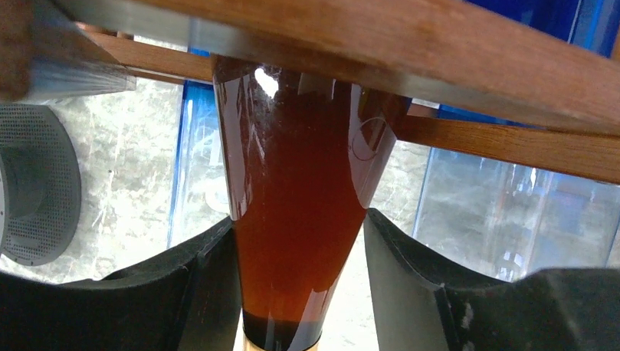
1. 30 mm — is the surface at (408, 285) closer than that to the camera? (yes/no)
No
2. What's farther from the viewpoint: the surface at (375, 285) or the surface at (450, 238)?
The surface at (450, 238)
3. Along the viewing direction, how far away is the surface at (291, 191) in mm?
Around 88 mm
4. Depth to the surface at (339, 231), please. In mm, please.
Around 98 mm
5. please estimate depth for the surface at (478, 193)
In mm, please.
Around 215 mm
6. The surface at (139, 172) is how far from the camera in mm?
Around 326 mm
7. dist the surface at (339, 231) to the surface at (450, 238) in mm?
Around 156 mm
